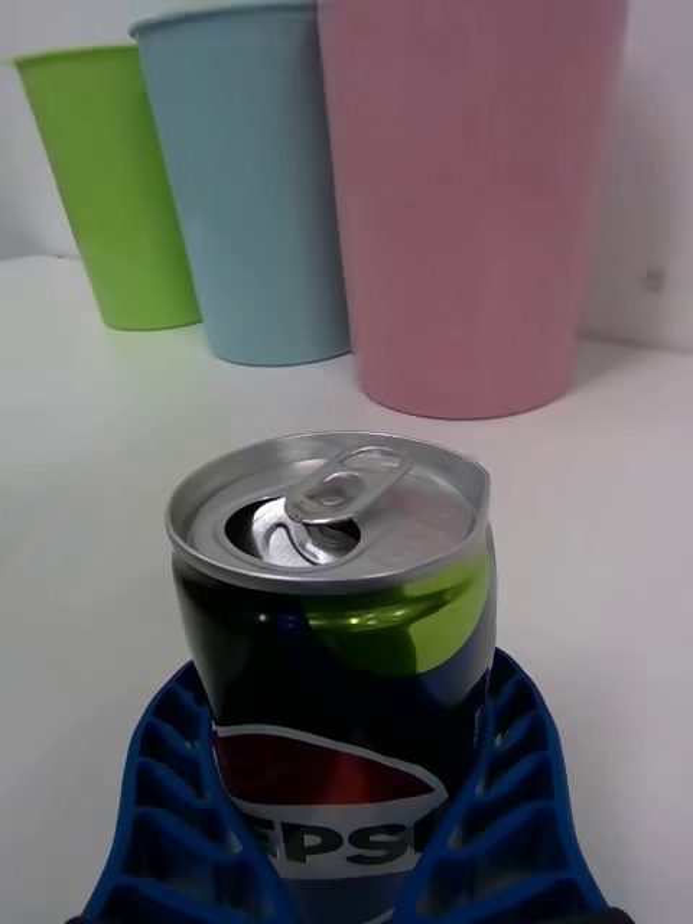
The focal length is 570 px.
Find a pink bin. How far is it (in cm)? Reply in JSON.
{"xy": [471, 202], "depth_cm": 27.8}
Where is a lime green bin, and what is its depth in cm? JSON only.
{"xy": [109, 182], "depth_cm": 47.2}
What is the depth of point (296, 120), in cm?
35.2
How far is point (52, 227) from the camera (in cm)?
89.1
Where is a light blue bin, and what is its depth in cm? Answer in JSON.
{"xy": [244, 182], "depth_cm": 37.0}
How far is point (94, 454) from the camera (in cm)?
34.7
